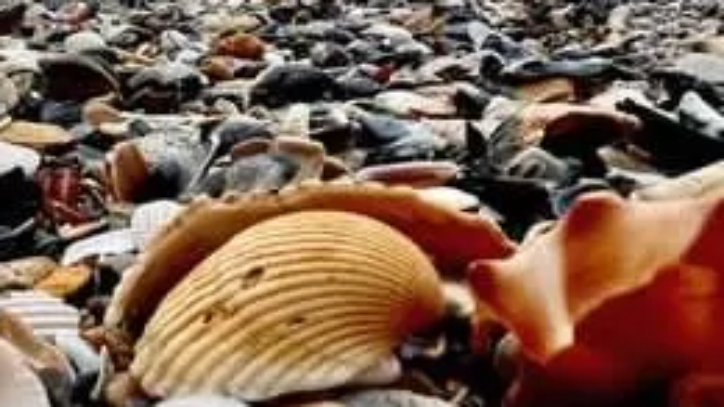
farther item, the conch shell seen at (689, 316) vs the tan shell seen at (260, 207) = The tan shell.
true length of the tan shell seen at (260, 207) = 0.072 m.
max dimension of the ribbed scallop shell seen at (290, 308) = 0.054 m.
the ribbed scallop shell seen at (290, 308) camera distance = 0.329 m.
